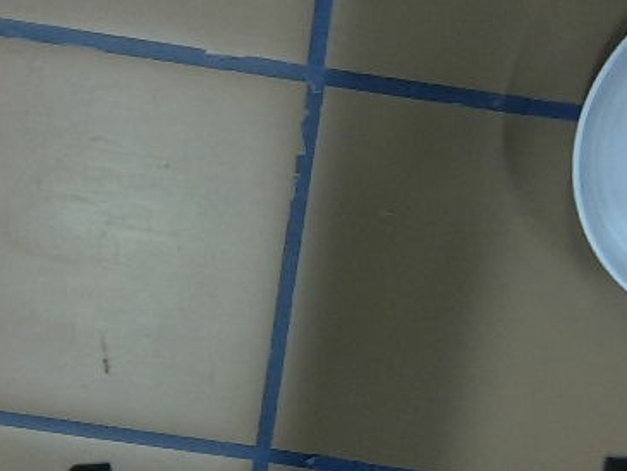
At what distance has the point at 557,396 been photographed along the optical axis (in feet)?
1.640

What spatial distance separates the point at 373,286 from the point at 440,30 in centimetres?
15.4

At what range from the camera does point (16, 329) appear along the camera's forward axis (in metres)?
0.484

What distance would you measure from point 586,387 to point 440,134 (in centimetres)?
18.3

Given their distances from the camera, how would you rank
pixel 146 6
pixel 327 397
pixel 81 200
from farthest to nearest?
1. pixel 327 397
2. pixel 81 200
3. pixel 146 6

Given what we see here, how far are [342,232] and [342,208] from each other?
0.57 inches

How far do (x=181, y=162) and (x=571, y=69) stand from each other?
0.227 metres

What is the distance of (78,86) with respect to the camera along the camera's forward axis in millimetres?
446

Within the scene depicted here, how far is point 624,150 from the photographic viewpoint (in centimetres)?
45.6

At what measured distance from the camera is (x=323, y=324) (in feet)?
1.594

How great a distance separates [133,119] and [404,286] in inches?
7.37

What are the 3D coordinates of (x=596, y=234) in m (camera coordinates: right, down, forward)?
(0.157, -0.001, 0.448)

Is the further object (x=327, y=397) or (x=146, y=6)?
(x=327, y=397)

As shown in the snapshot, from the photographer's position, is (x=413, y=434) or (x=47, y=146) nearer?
(x=47, y=146)

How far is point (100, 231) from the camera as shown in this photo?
46.9 centimetres

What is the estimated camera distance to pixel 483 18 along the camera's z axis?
1.440 ft

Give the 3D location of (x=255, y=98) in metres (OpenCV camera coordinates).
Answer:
(-0.033, -0.078, 0.449)

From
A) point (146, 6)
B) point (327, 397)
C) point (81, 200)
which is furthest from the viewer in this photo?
point (327, 397)

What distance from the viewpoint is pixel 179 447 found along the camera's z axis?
0.507 m

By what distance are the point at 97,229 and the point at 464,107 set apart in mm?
225

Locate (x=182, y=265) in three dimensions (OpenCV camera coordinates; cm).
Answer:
(-7.8, 1.8, 47.5)

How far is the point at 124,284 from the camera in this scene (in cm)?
47.8
